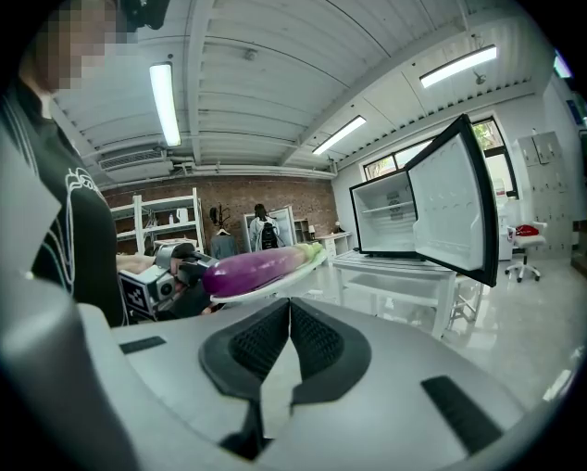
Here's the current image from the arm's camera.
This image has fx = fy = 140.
### Okay, the spot at <316, 217> versus the eggplant near <256, 271>: which one's closer to the camera?
eggplant near <256, 271>

### Please report the distance between the lens and the spot at <212, 135>. (Unit: m)
1.87

### For this image, determine the depth of the spot at <274, 146>. (Unit: m)
2.72

### If I'm looking through this camera, how far away is the spot at <205, 244>? (Unit: m)
2.50

